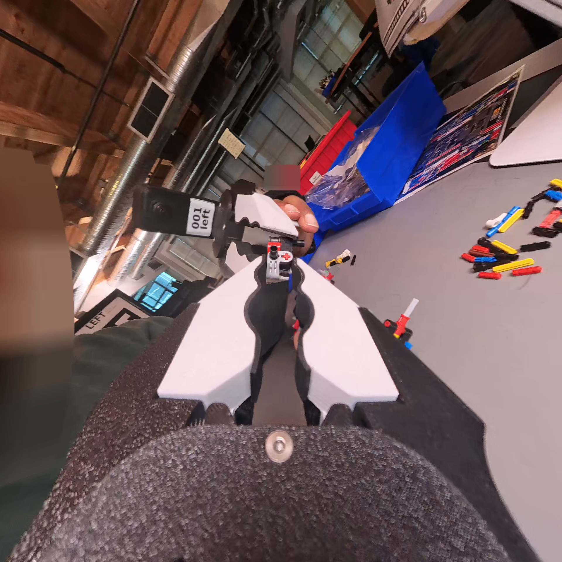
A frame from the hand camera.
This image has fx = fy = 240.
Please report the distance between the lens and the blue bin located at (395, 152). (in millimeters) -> 416mm
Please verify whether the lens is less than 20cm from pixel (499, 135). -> Nope
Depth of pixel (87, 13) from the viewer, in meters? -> 2.103m
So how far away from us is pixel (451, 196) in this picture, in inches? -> 11.8in
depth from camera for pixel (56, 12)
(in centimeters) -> 219.7cm
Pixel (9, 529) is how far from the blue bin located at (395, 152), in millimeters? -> 635mm
